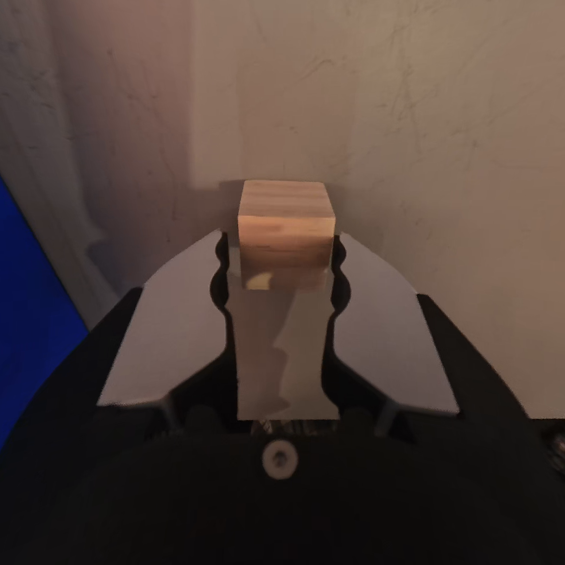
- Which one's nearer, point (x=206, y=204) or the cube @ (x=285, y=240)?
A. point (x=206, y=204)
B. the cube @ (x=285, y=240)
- B.
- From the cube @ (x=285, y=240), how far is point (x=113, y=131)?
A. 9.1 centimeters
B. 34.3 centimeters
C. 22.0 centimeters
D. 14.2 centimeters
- A.
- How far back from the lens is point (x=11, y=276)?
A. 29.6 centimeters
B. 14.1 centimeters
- B.
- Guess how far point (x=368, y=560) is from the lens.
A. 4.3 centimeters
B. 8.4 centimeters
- A.
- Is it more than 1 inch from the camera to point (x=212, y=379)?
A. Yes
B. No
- A.
